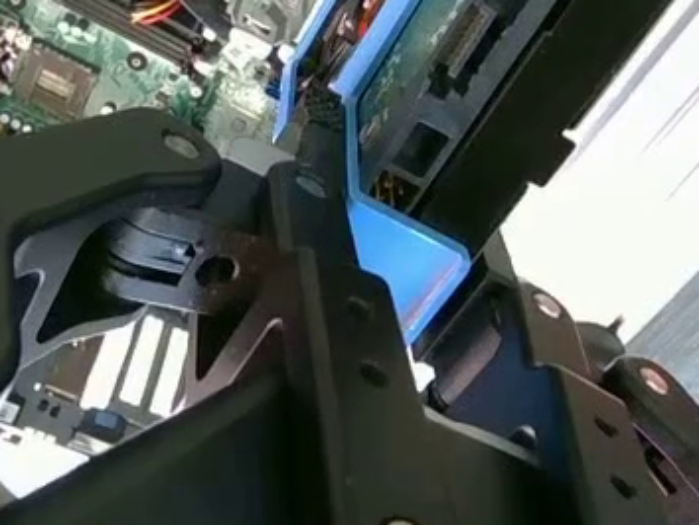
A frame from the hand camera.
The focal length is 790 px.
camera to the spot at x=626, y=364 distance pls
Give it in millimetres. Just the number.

118

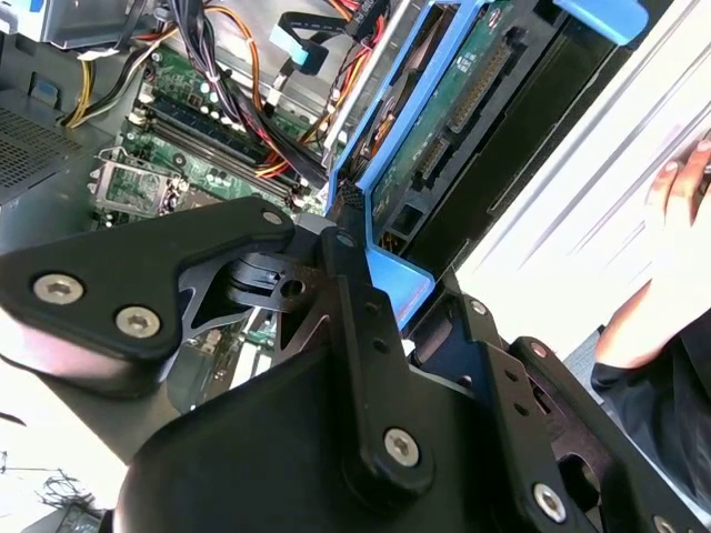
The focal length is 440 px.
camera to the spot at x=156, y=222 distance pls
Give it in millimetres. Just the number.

87

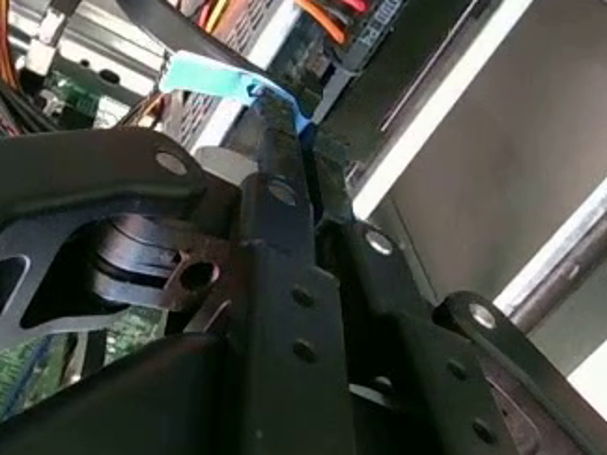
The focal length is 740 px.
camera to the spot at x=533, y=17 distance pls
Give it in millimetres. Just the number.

260

